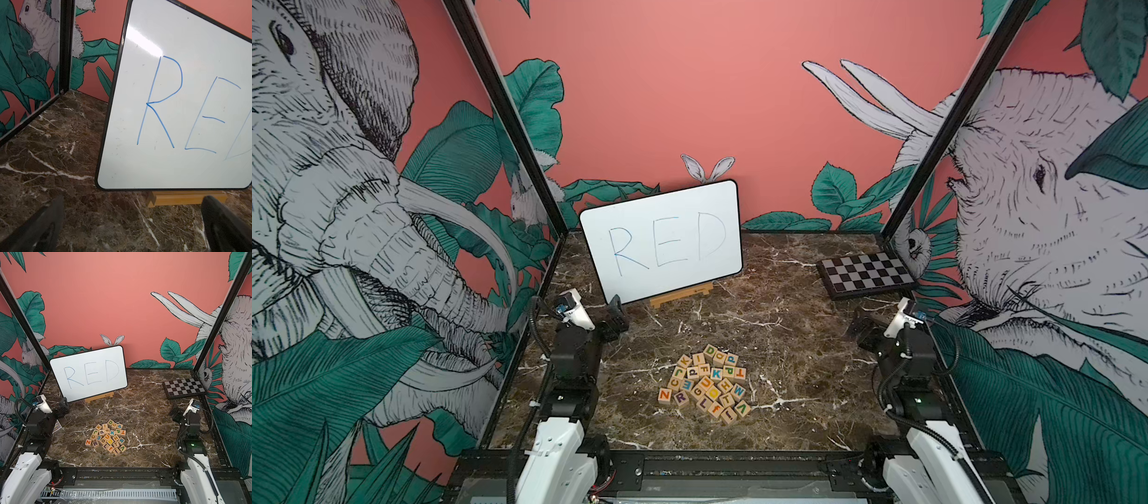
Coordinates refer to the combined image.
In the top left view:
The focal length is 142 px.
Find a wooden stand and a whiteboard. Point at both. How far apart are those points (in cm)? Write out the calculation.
Wooden stand: at (183, 197), depth ≈ 28.8 cm
Whiteboard: at (193, 109), depth ≈ 25.6 cm
Offset across the image ≈ 16.6 cm
Depth offset = 28.8 − 25.6 = 3.2 cm
Total distance = √(offset across the image² + depth offset²) = √(16.6² + 3.2²) = 16.9 cm
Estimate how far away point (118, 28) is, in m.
0.463
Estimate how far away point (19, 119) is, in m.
0.412
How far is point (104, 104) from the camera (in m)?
0.548
